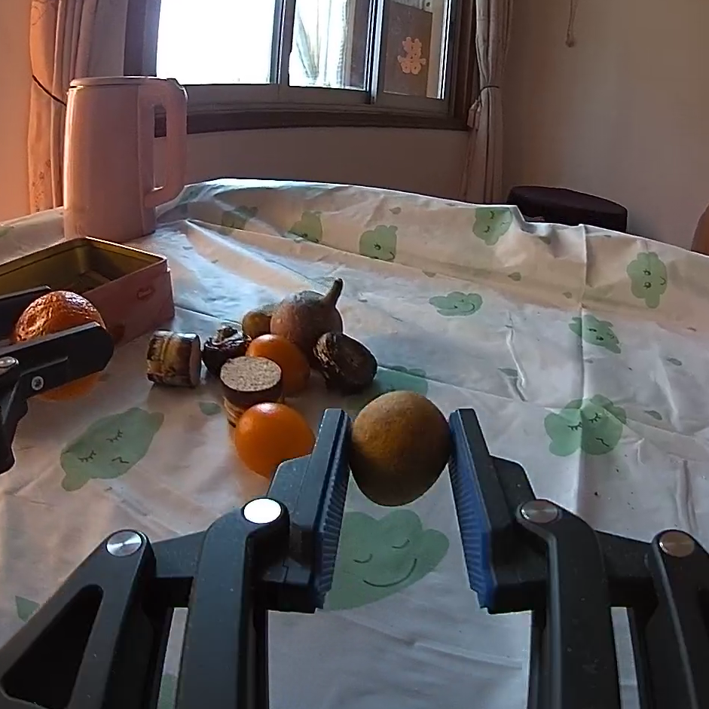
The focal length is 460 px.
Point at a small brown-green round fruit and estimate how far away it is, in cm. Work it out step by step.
Position in the image: (399, 450)
Endpoints: (358, 486), (437, 407)
Span in pixels = √((437 − 358)² + (486 − 407)²) = 112 px
Physical span ≈ 2.7 cm
Distance from the camera = focal length × physical span ÷ span in pixels = 460 × 2.7 ÷ 112 = 11.1 cm
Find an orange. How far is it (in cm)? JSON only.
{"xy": [59, 315], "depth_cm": 14.3}
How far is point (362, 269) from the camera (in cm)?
46.2
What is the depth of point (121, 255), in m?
0.358
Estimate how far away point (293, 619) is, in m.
0.134
